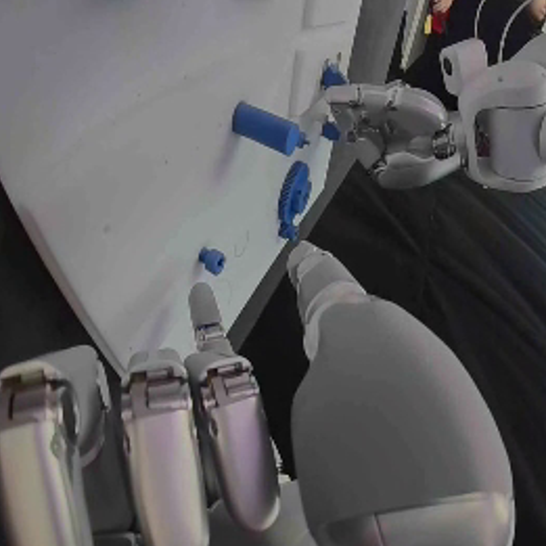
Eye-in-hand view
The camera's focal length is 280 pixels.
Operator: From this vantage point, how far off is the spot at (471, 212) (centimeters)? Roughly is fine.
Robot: around 125cm
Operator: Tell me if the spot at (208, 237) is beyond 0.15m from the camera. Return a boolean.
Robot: true
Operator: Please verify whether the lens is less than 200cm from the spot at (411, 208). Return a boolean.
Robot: true
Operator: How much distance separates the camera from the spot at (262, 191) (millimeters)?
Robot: around 250mm
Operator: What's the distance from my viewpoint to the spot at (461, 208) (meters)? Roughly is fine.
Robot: around 1.24m
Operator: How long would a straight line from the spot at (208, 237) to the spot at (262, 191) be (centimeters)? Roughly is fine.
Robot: around 8cm
